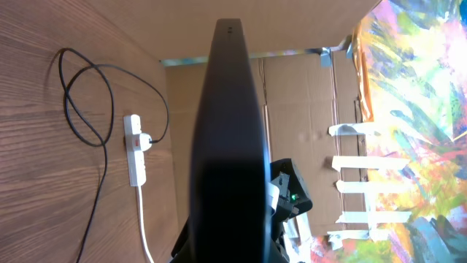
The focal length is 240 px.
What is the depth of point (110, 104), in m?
0.615
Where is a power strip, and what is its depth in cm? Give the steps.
Position in the image: (139, 145)
Endpoints: (135, 115), (142, 184)
Size in the image = sqrt((142 - 135)^2 + (184 - 115)^2) = 69 px
Physical size: about 20.6 cm
Depth = focal length * physical size / size in the image = 240 * 20.6 / 69 = 71.7 cm
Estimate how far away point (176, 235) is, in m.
1.042
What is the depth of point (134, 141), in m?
0.665
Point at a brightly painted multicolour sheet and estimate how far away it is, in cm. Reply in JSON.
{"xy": [412, 37], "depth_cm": 103.8}
